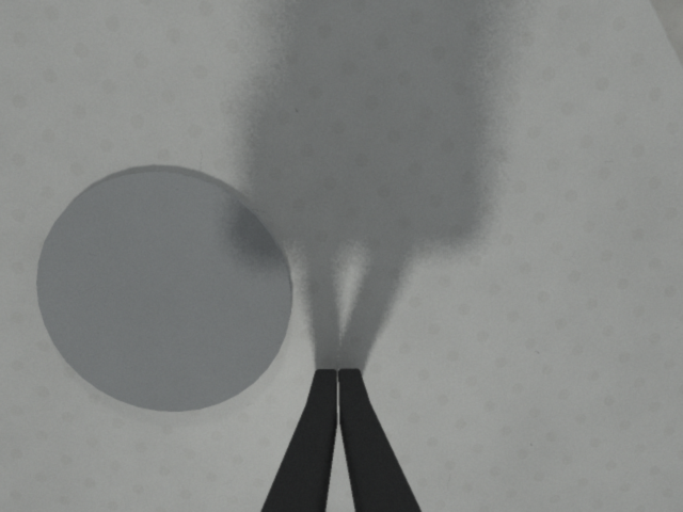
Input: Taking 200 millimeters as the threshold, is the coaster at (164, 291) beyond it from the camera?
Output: No
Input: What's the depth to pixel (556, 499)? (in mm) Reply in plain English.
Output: Pixel (556, 499) sits about 179 millimeters away.
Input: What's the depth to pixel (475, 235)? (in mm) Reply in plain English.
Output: That's 153 millimeters.
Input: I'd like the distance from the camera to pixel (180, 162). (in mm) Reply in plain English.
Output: About 145 millimeters from the camera.
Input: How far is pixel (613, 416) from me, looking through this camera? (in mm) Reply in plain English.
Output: It's 171 millimeters away.
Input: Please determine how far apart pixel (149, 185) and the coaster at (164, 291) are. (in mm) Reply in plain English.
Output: The distance is about 37 millimeters.
